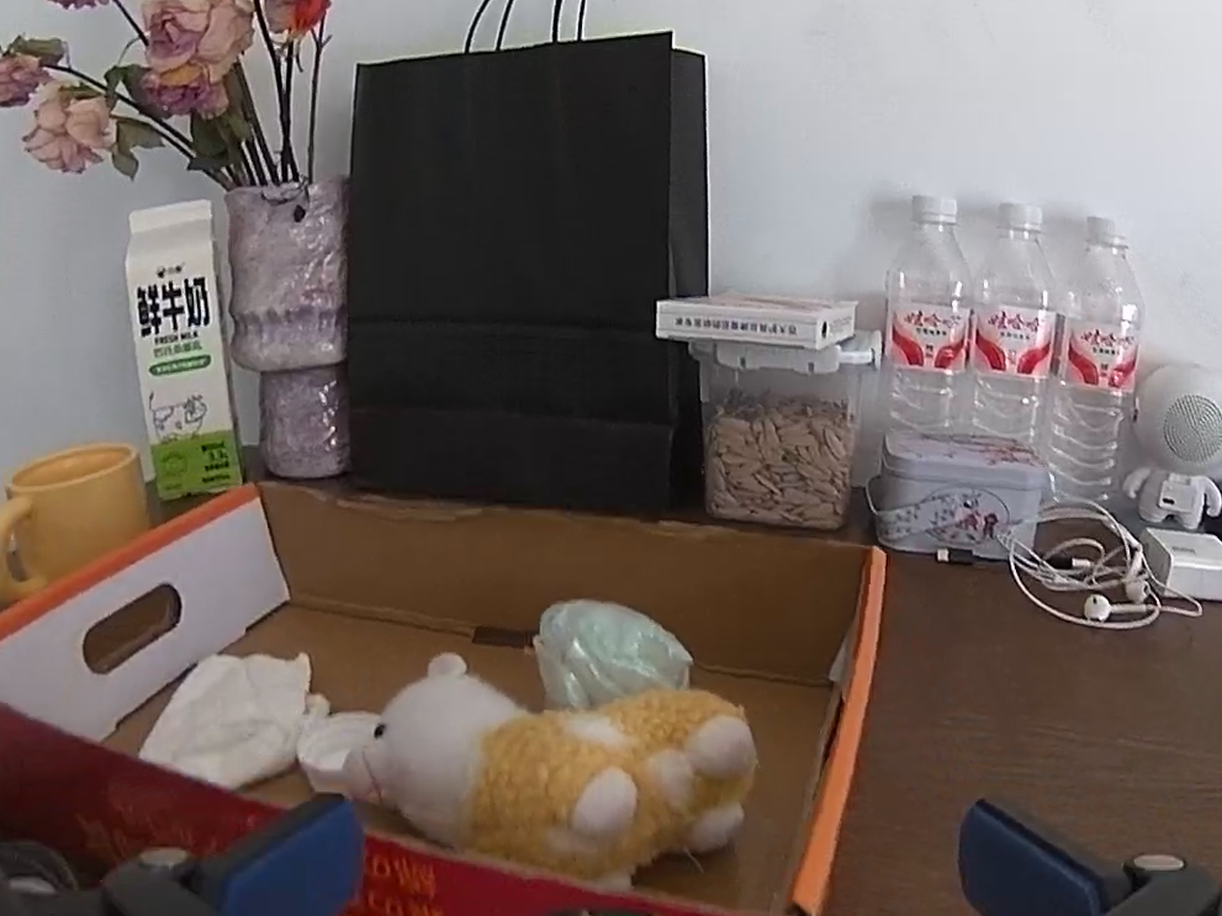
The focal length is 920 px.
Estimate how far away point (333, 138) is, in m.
0.691
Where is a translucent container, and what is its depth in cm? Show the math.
Location: (782, 412)
Edges: (704, 436), (856, 431)
Apparent size = √((856 − 704)² + (436 − 431)²) = 152 px
Physical size ≈ 9.9 cm
Depth = focal length × physical size ÷ apparent size = 920 × 9.9 ÷ 152 = 59.9 cm
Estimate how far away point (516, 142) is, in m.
0.561
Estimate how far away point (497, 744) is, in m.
0.268
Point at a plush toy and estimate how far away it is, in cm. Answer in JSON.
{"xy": [603, 789], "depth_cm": 25.2}
